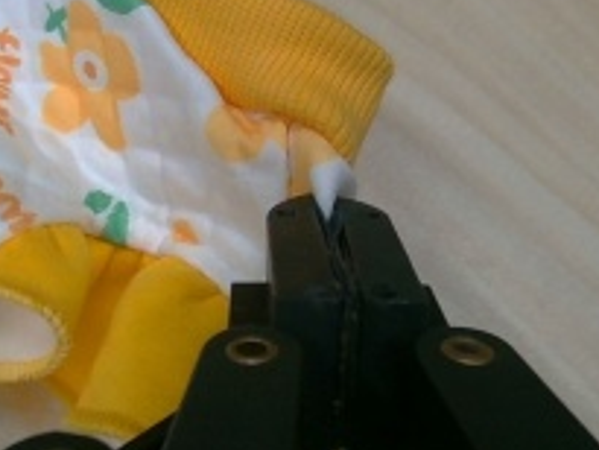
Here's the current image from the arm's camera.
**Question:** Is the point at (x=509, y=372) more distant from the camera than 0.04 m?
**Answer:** Yes.

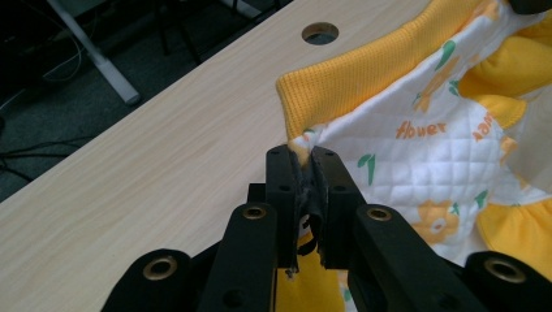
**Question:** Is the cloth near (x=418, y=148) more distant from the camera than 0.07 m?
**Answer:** Yes.

